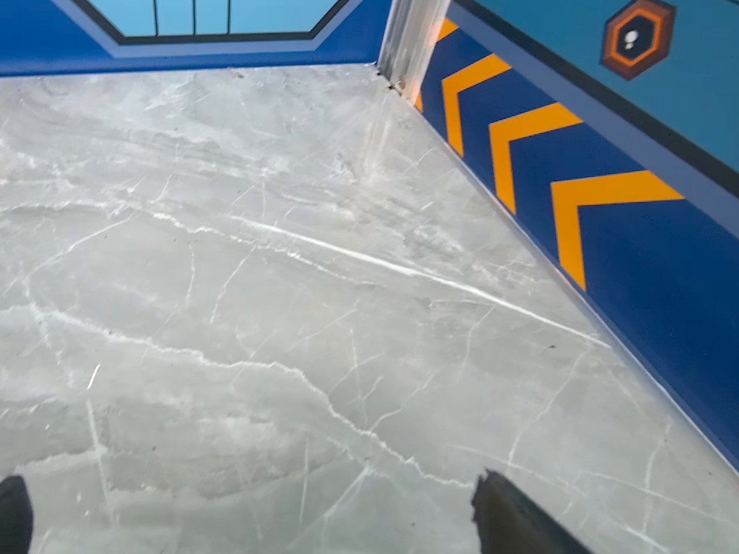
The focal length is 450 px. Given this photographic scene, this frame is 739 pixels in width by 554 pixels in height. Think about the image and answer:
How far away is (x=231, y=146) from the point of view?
0.330m

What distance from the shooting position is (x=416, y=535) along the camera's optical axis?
19.8cm

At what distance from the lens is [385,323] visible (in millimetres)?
262

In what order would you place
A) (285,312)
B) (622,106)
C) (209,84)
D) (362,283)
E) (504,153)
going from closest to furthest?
(285,312) → (362,283) → (622,106) → (209,84) → (504,153)

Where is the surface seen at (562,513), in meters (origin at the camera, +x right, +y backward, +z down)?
(0.076, -0.224, 0.093)

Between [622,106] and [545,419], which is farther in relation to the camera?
[622,106]

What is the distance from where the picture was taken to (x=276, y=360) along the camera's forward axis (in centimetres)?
22.7

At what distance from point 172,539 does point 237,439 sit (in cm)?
4.4

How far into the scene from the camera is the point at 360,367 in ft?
0.784

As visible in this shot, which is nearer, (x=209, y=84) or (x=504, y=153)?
(x=209, y=84)

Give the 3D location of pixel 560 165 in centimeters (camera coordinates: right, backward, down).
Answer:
(14.2, -39.5, -8.4)

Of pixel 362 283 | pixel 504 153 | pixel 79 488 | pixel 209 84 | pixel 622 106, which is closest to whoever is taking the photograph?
pixel 79 488

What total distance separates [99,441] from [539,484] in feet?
0.638

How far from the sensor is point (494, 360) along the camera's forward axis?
26.7 cm

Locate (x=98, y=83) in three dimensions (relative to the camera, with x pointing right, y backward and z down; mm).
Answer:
(-239, -341, -161)

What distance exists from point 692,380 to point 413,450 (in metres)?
0.215

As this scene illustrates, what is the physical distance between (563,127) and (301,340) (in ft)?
0.891

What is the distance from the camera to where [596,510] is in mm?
230

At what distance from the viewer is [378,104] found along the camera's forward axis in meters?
0.424

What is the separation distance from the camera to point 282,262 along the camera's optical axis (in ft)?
0.882

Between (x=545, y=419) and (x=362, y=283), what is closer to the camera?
(x=545, y=419)

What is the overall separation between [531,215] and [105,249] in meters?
0.349

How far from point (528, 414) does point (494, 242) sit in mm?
118
